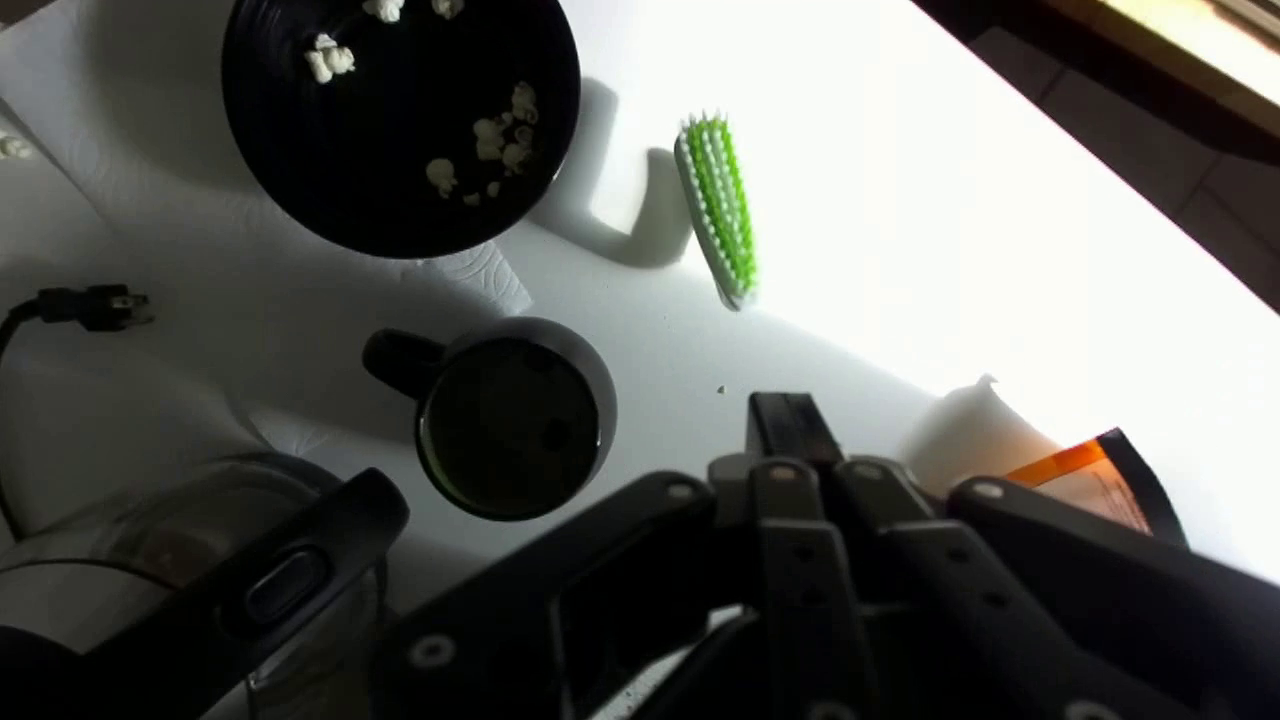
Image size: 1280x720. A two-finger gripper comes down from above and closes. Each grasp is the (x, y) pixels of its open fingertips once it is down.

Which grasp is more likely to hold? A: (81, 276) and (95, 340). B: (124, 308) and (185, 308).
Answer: A

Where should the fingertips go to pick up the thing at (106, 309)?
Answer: [[95, 267], [110, 351]]

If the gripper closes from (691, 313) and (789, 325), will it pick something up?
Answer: No

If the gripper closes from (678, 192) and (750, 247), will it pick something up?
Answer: No

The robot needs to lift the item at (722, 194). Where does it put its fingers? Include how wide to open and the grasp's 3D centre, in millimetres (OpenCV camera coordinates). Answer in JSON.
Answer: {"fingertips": [[671, 231], [757, 208]], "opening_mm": 54, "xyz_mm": [41, -86, 438]}

